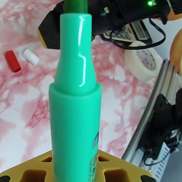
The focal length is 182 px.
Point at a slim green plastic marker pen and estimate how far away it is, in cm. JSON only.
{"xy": [74, 79], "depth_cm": 4.4}
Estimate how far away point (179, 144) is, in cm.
42.4
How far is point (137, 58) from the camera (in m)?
0.449
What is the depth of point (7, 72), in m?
0.301
